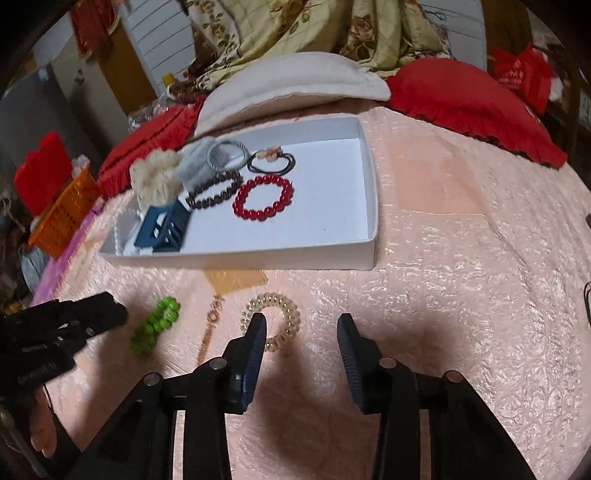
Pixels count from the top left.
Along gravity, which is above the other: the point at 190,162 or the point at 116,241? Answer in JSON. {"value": "point at 190,162"}
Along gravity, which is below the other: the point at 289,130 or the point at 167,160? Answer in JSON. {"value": "point at 289,130"}
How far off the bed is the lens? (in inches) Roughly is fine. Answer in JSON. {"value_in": 6}
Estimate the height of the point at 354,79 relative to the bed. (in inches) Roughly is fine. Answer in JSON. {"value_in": 2}
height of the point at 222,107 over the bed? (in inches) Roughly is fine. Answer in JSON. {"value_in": 2}
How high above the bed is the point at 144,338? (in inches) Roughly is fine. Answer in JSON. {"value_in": 0}
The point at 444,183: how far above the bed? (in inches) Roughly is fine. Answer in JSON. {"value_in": 0}
